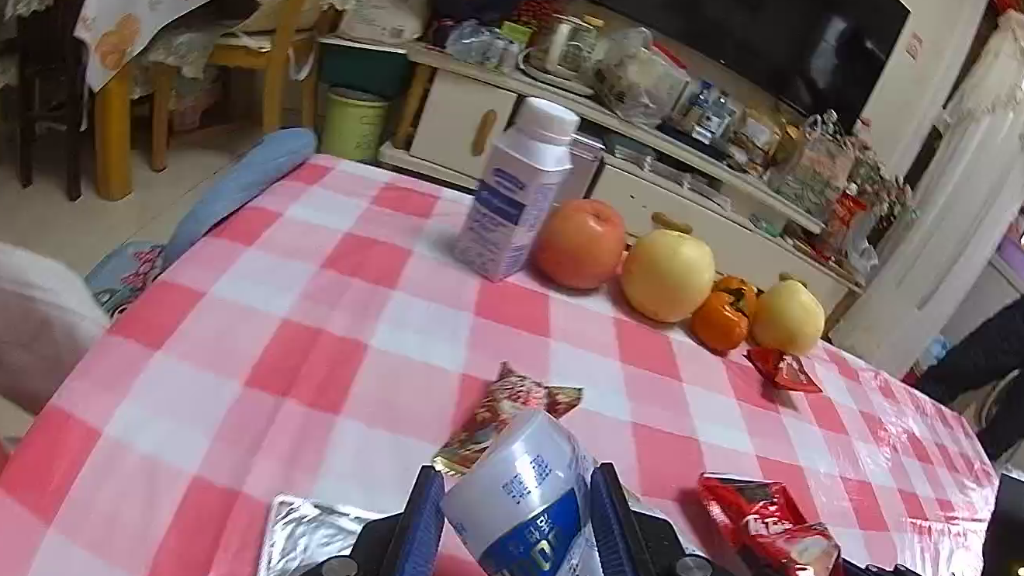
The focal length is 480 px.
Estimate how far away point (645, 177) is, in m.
1.32
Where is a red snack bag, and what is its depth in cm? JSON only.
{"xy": [755, 515], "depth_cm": 23.1}
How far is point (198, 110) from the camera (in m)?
1.20
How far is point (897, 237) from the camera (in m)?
1.38
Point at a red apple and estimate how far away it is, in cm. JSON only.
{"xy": [582, 238], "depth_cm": 35.3}
